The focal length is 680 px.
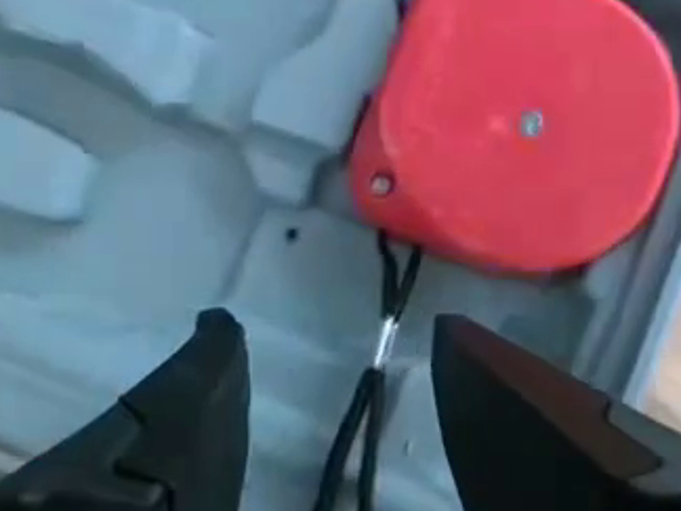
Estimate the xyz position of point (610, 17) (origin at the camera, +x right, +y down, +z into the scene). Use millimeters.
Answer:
(50, -45, 131)

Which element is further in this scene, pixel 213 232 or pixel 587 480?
pixel 213 232

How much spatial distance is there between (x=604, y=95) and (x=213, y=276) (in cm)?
9.1

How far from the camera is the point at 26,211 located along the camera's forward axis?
6.13 inches

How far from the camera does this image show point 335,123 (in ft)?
0.463

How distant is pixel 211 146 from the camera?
0.527 feet

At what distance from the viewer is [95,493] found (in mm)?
55

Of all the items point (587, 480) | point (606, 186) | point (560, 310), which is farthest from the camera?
point (560, 310)

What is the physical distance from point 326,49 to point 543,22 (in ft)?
0.141

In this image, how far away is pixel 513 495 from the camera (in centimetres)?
8.0

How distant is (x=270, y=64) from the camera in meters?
0.153

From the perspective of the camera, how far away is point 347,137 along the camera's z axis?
0.462 ft

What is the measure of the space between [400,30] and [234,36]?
0.138 ft

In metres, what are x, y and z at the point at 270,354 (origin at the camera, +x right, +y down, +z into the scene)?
(-0.016, 0.023, 0.157)

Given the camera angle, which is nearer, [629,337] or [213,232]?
[629,337]

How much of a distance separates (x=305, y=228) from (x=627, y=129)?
7.0cm

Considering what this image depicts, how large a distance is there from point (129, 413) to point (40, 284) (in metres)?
0.103

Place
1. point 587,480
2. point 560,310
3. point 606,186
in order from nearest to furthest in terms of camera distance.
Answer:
point 587,480 < point 606,186 < point 560,310

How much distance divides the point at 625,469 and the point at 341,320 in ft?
0.323

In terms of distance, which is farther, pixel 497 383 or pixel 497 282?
pixel 497 282

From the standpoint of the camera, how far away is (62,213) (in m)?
0.157

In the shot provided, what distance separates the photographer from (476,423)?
0.295ft

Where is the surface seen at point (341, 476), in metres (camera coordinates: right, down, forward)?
(0.000, 0.046, 0.146)
